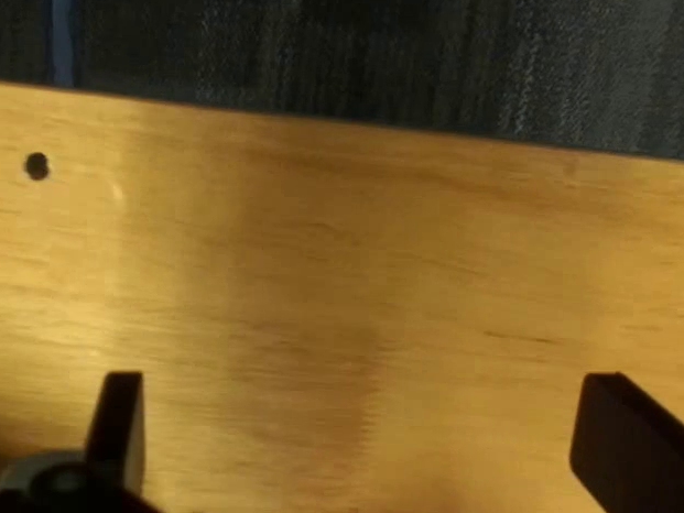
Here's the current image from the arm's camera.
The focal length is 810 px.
What's the camera-distance offset of point x=593, y=129 beyond point x=161, y=309? Use a full sentence.
The additional distance from the camera to point x=593, y=129, beyond point x=161, y=309, is 910 millimeters.
Which is nearer in depth, point x=209, y=368 or point x=637, y=142? Use a full sentence.
Between point x=209, y=368 and point x=637, y=142, the one that comes first in depth is point x=209, y=368.
Estimate the distance from the camera to point x=60, y=107. Use a full sentence.
The camera is separated from point x=60, y=107 by 266 millimeters.
Range to point x=618, y=494? Use a full sentence.
The picture puts point x=618, y=494 at a depth of 151 millimeters.
Give the 3D distance separating point x=618, y=494 and point x=60, y=107. Use a full sentence.
Measured in 3D, the distance from point x=618, y=494 to point x=60, y=107 is 206 millimeters.
